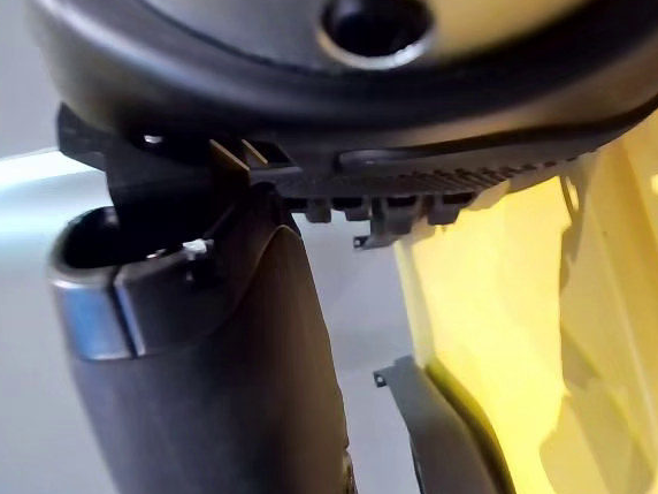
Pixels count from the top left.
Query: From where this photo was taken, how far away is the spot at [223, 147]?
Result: Around 64 millimetres.
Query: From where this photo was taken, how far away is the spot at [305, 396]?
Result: Around 73 millimetres.
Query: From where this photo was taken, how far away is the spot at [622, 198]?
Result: Around 87 millimetres.
